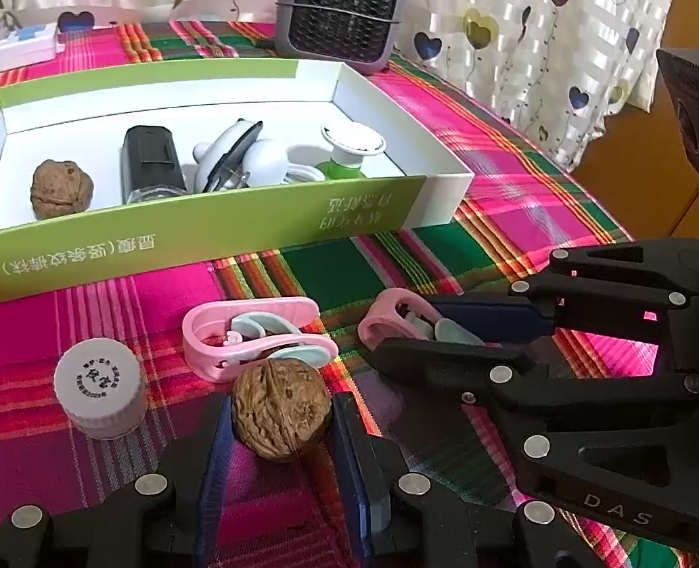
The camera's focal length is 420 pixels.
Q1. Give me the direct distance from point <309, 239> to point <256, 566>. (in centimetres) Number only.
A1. 13.3

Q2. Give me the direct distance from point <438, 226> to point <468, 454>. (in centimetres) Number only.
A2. 12.7

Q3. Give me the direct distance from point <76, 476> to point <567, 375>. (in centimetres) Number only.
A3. 20.7

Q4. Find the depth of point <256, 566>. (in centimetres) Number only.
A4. 9.4

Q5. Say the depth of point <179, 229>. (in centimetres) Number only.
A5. 14.1

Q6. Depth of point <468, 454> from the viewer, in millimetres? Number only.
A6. 139

